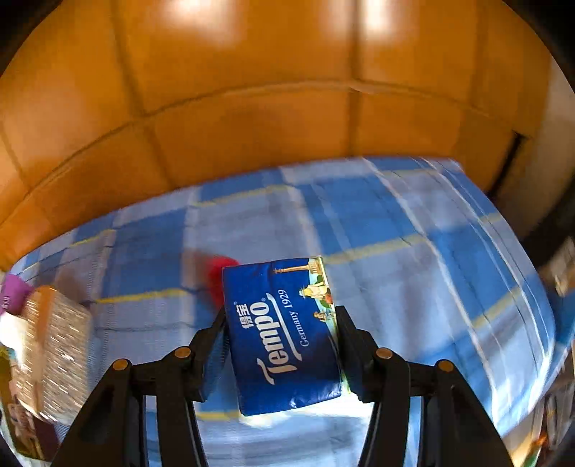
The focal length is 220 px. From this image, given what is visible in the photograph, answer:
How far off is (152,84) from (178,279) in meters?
0.325

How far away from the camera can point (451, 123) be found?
382 mm

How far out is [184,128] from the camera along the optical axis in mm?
326

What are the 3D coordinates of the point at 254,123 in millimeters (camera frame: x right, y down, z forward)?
(-50, -234, 353)

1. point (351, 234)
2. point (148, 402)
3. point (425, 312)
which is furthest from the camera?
point (351, 234)

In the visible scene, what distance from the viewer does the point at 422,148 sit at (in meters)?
0.447

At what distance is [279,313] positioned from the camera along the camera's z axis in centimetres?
9.4

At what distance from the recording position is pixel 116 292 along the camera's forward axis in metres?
0.257

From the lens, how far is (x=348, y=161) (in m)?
0.406

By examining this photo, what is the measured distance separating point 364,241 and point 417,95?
383mm

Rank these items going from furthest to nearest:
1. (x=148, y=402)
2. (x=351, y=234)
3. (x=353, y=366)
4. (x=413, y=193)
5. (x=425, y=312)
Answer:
(x=413, y=193)
(x=351, y=234)
(x=425, y=312)
(x=148, y=402)
(x=353, y=366)

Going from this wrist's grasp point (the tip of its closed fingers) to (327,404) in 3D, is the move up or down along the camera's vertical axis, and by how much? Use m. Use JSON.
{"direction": "down", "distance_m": 0.111}

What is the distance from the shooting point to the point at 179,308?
0.807 feet

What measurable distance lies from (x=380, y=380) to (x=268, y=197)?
0.322m

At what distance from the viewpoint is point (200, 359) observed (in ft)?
0.225

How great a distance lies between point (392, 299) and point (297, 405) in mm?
204

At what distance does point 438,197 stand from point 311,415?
41.5 cm

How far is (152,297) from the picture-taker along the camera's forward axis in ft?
0.836

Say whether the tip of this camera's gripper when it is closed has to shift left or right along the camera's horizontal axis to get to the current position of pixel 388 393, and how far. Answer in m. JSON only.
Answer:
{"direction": "right", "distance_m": 0.031}

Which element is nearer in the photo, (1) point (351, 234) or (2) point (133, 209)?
(1) point (351, 234)

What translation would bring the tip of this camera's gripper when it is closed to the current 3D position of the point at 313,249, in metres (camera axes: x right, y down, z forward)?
(0.040, -0.038, 0.157)

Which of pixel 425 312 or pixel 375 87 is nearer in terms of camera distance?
pixel 425 312

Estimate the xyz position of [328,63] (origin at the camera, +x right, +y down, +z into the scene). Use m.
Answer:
(0.080, -0.328, 0.276)

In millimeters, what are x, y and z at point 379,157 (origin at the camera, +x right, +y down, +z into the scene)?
(211, -205, 419)

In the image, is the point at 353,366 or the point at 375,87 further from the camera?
the point at 375,87

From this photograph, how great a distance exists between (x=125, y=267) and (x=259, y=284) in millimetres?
296

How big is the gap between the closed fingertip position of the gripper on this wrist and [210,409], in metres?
0.152
